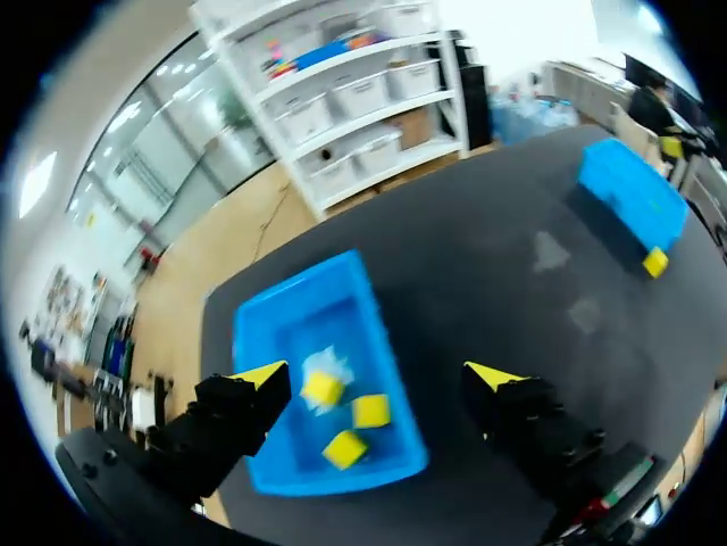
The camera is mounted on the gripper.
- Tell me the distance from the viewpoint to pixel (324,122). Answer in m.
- Close to 1.135 m.
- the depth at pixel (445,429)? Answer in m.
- Its depth is about 0.200 m.
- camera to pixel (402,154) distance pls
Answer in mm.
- It's 1513 mm away.
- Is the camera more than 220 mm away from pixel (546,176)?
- Yep
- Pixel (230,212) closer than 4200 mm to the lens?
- Yep
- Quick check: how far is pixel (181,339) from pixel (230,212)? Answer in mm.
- The distance is about 1517 mm.
